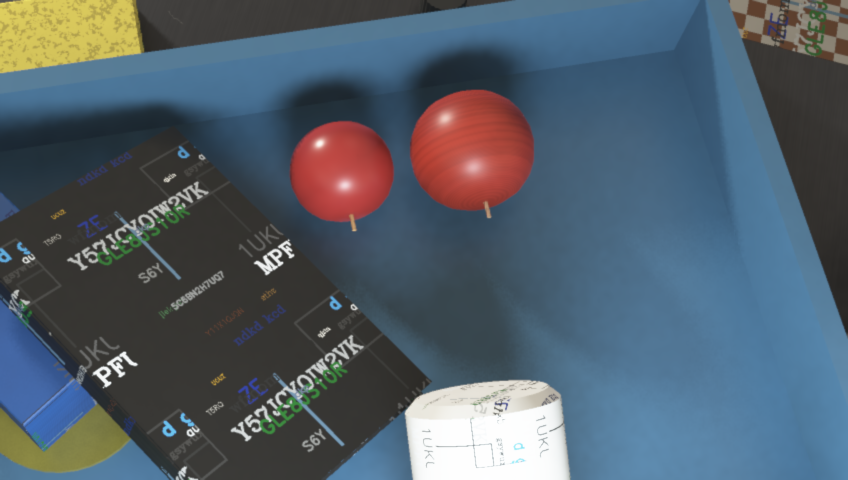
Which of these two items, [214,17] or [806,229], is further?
[214,17]

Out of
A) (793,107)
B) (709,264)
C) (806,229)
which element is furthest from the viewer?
(793,107)

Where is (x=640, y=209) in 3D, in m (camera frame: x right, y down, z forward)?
(0.142, -0.020, 0.849)

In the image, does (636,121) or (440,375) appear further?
(636,121)

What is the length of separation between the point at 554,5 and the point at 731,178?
0.527 feet

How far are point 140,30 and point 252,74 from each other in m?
0.10

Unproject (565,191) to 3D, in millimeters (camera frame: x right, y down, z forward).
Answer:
(93, -32, 849)

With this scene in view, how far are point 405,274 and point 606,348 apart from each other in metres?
0.13

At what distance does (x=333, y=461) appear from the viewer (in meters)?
0.69

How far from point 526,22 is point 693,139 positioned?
147 mm

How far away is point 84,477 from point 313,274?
17.7 cm

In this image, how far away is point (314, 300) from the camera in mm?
751

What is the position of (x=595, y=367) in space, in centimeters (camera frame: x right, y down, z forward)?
(10.7, 7.9, 80.4)

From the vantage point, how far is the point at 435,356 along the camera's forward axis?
798 millimetres

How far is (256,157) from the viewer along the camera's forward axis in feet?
2.75

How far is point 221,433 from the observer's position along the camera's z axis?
68.1 centimetres

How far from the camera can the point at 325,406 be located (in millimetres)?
713

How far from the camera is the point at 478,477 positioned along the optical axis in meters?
0.65

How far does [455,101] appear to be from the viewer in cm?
78.6

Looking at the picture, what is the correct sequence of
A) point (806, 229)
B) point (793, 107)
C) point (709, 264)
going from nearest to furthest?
point (806, 229) → point (709, 264) → point (793, 107)

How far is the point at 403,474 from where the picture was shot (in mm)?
768

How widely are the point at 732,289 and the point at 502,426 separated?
24.9 centimetres
